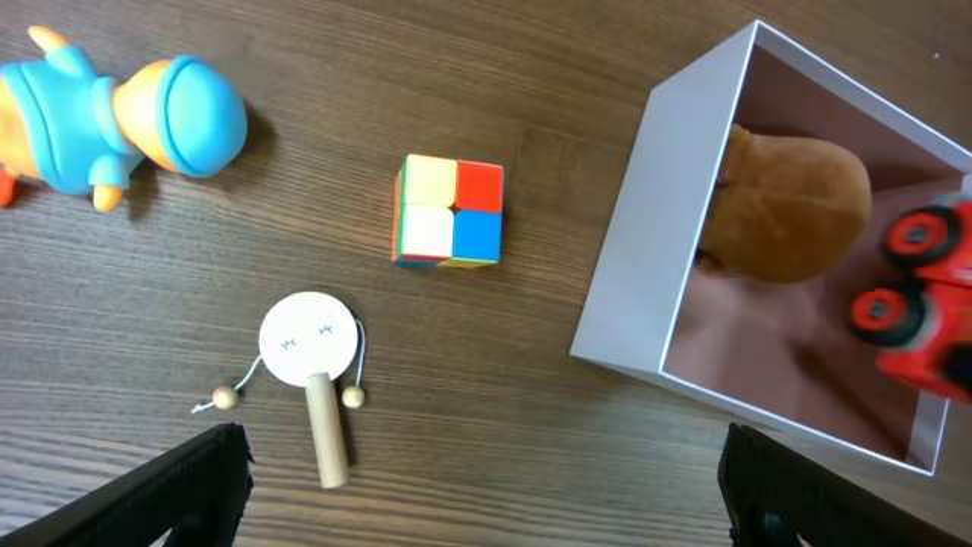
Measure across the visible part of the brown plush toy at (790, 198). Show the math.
True size: about 8.5 cm
Opposite edges: (774, 282), (803, 137)
Size in the image = sqrt((803 - 774)^2 + (282 - 137)^2) = 148 px
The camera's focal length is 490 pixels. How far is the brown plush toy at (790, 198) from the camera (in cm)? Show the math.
Distance from the camera = focal length * true size / size in the image = 490 * 8.5 / 148 = 28.1 cm
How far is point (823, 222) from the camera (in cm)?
27.5
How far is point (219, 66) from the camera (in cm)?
26.5
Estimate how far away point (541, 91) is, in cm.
31.8
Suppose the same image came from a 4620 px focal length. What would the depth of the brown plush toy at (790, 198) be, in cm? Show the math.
Distance from the camera = focal length * true size / size in the image = 4620 * 8.5 / 148 = 265.3 cm
